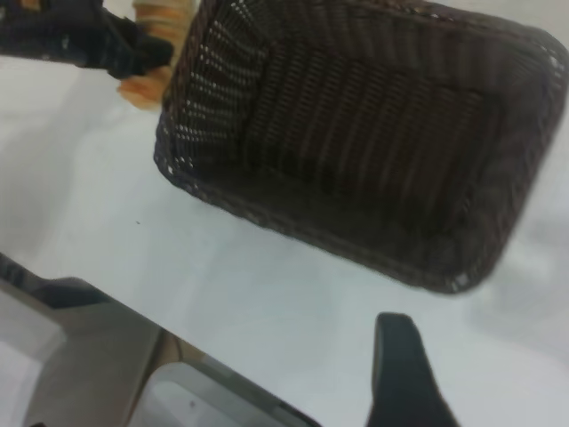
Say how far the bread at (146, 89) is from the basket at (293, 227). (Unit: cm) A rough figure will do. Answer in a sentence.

Taking depth into account, the bread at (146, 89) and the basket at (293, 227) are 24 cm apart.

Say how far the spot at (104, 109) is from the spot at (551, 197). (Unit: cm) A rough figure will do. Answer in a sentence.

Taking depth into account, the spot at (104, 109) and the spot at (551, 197) are 47 cm apart.

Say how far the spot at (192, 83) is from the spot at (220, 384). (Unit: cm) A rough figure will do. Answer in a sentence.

Taking depth into account, the spot at (192, 83) and the spot at (220, 384) are 57 cm apart.

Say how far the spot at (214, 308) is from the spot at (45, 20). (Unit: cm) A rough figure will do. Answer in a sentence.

Taking depth into account, the spot at (214, 308) and the spot at (45, 20) are 30 cm apart.

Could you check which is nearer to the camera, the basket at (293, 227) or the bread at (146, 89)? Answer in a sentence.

Weighing the basket at (293, 227) against the bread at (146, 89) for camera distance, the nearer is the basket.

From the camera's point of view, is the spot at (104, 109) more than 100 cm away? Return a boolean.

False

